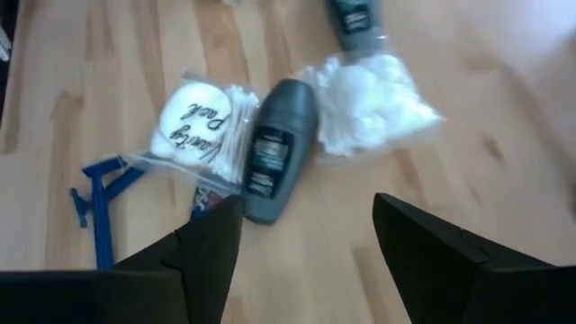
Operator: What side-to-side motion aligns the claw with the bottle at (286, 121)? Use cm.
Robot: 1.1cm to the left
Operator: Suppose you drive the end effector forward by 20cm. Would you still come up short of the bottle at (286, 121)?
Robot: No
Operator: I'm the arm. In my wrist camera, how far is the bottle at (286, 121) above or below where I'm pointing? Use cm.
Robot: 0.6cm up
